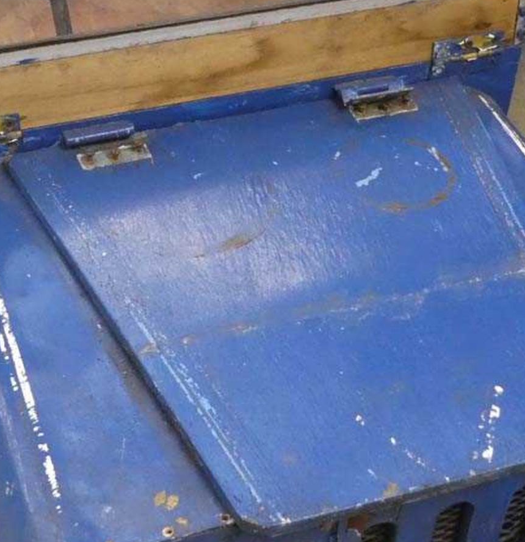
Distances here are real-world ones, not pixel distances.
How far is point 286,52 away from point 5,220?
505 millimetres

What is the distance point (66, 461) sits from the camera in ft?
4.52

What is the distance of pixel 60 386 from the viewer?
146cm

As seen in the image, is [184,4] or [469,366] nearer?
[469,366]

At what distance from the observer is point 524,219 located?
1.67 m

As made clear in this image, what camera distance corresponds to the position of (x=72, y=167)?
173 centimetres

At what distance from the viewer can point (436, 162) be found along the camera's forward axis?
1.76m

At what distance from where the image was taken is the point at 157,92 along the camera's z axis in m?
1.78

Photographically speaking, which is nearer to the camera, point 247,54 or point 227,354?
point 227,354

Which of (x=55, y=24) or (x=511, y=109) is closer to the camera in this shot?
(x=55, y=24)

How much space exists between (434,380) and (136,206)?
1.66 feet

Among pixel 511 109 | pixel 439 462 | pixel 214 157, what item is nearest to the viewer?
pixel 439 462

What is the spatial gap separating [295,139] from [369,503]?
0.66 m

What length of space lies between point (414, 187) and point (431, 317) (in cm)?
27

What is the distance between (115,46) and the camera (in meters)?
1.72

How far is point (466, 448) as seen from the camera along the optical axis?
4.54 feet

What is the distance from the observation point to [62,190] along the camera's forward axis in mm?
1693

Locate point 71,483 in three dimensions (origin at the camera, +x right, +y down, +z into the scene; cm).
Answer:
(-22, 24, 135)

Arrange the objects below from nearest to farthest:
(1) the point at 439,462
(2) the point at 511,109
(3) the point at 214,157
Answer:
(1) the point at 439,462, (3) the point at 214,157, (2) the point at 511,109

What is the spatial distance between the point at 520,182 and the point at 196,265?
1.71ft

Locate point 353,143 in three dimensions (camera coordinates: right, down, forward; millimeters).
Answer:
(139, -195, 1792)

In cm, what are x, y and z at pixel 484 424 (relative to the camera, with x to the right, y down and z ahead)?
(27, 19, 141)

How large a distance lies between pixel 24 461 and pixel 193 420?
0.20 metres
